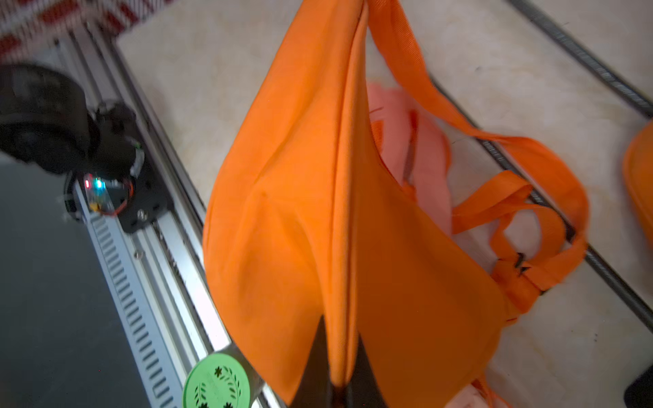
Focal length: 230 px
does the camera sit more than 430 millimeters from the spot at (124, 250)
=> Nope.
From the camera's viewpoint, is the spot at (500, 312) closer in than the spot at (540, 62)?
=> Yep.
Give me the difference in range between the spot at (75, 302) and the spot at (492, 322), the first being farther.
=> 90 millimeters.
